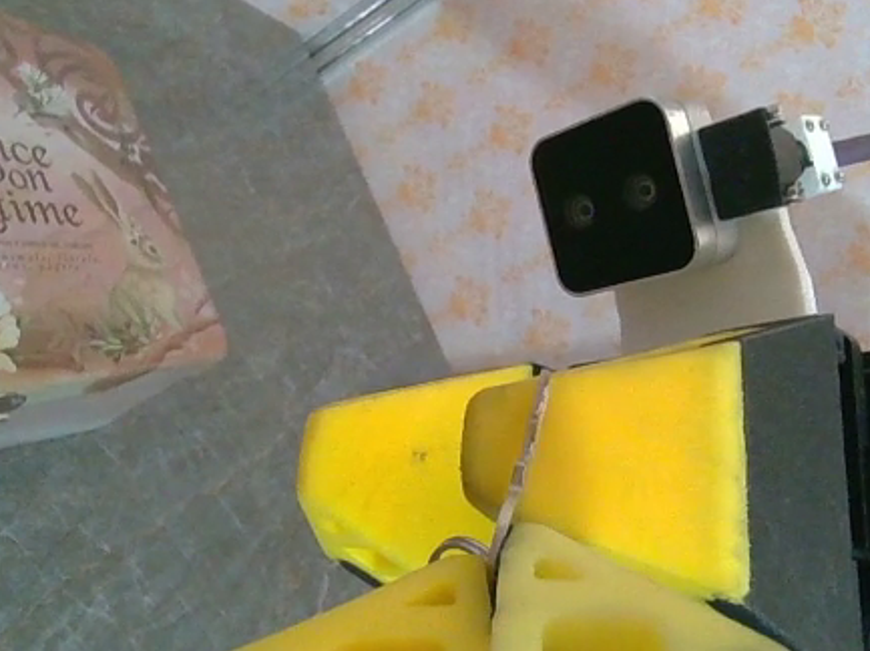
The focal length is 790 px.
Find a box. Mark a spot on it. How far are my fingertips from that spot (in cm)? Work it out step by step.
Where the fingertips would meet: at (492, 575), depth ≈ 9.4 cm
Box: at (21, 260), depth ≈ 29.6 cm
Forward = object depth - fingertip depth = 29.6 - 9.4 = 20.2 cm
Right of the fingertips ≈ -17.5 cm
Down from the fingertips ≈ -4.3 cm
Total distance = √(forward² + right² + down²) = √(20.2² + (-17.5)² + (-4.3)²) = 27.1 cm
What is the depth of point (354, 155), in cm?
85.8
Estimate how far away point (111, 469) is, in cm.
39.1
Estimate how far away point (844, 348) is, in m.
0.145
